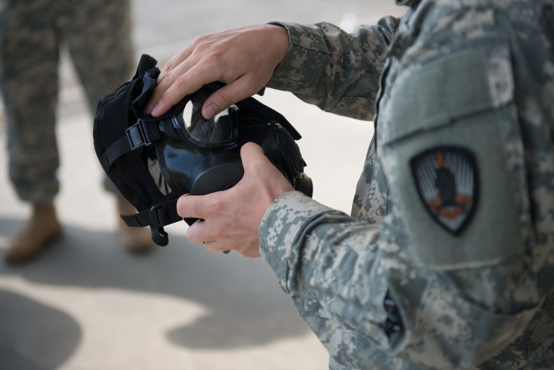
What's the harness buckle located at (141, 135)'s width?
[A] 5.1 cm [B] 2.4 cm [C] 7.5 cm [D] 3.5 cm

[D] 3.5 cm

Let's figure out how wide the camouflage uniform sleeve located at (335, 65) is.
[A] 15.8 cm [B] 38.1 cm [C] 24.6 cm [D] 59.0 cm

[A] 15.8 cm

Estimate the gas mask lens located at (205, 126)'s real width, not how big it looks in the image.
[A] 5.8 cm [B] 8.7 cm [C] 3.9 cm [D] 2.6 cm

[B] 8.7 cm

